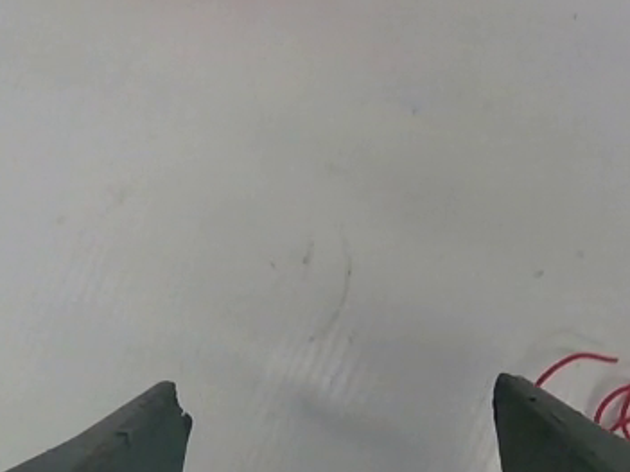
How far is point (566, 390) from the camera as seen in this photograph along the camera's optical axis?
0.793 feet

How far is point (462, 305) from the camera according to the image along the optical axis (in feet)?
0.829

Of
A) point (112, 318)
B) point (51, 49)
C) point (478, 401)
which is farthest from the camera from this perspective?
point (51, 49)

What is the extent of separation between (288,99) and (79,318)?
11.6cm

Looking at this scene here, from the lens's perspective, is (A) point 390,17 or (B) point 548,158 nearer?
(B) point 548,158

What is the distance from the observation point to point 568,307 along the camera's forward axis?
0.815ft

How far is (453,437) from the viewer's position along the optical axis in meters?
0.242

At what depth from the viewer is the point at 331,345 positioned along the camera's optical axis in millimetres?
255

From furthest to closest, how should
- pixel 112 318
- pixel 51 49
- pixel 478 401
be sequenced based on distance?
pixel 51 49, pixel 112 318, pixel 478 401

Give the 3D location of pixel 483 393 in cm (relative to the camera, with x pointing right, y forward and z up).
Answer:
(6.1, 24.5, -5.7)

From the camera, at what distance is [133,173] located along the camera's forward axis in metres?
0.279

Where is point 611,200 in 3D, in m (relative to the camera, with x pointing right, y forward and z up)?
(0.109, 0.256, 0.013)

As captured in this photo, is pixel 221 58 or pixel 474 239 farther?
pixel 221 58

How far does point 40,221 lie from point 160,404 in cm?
17.3

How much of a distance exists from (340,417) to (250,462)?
3.7 cm

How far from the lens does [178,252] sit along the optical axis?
0.884 feet

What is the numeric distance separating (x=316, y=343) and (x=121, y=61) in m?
0.138

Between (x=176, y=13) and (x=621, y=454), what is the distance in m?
0.251

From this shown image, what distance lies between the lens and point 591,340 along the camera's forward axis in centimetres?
24.5

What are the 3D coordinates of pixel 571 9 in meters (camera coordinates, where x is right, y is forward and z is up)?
(0.099, 0.274, 0.086)

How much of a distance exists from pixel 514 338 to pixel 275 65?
139 millimetres

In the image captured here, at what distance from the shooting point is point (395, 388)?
0.249m
